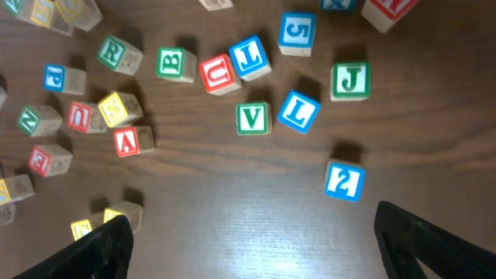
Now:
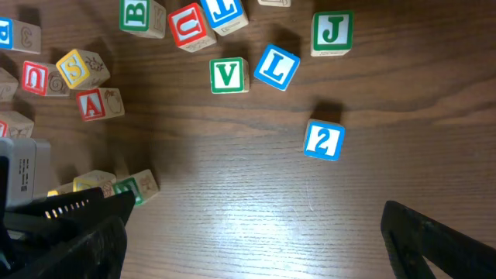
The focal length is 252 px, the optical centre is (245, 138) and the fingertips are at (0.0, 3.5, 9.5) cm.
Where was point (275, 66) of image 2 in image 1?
[296, 111]
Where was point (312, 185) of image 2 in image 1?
[333, 224]
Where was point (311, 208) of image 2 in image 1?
[332, 247]
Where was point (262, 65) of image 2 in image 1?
[285, 110]
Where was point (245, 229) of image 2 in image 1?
[266, 266]
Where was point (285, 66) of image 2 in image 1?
[306, 111]
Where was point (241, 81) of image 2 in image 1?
[265, 124]
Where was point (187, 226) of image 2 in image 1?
[209, 260]
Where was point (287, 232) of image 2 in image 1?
[308, 270]
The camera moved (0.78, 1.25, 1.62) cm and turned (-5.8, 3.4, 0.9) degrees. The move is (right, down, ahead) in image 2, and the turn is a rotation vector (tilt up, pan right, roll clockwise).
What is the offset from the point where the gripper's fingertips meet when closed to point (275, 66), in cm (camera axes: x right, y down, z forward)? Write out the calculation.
Same point in image 1: (296, 111)
Lens distortion: small
Without the rotation = (296, 111) rotated by (5.8, -3.4, -0.9) degrees = (281, 85)
Parallax in y = 85 - 66 = 19 px
Pixels from centre = 85 - 138 = -53 px
Depth = (focal length · move down - pixels from centre · move ahead) / parallax = (252 · 1.25 - (-53) · 1.62) / 19 = (315 - (-85.86)) / 19 = 400.86 / 19 = 21.1 cm
Right of the camera = (x - centre x) · depth / focal length = (275 - 245) · 21.1 / 252 = 2.5 cm
Down from the camera = (y - centre y) · depth / focal length = (66 - 138) · 21.1 / 252 = -6.0 cm
Offset = (right, down, depth) - fingertips = (2.5, -6.0, 21.1) - (0.0, 3.5, 9.5) = (2.5, -9.5, 11.6) cm
Between the fingers? no
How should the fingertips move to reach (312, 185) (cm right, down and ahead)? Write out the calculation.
Same point in image 1: (333, 224)
Lens distortion: small
Without the rotation = (333, 224) rotated by (5.8, -3.4, -0.9) degrees = (315, 194)
Parallax in y = 194 - 185 = 9 px, too small to triangulate
Depth by eye ≈ 25.3 cm
Right of the camera = (x - centre x) · depth / focal length = (312 - 245) · 25.3 / 252 = 6.7 cm
Down from the camera = (y - centre y) · depth / focal length = (185 - 138) · 25.3 / 252 = 4.7 cm
Offset = (right, down, depth) - fingertips = (6.7, 4.7, 25.3) - (0.0, 3.5, 9.5) = (6.7, 1.2, 15.8) cm
Between the fingers? no
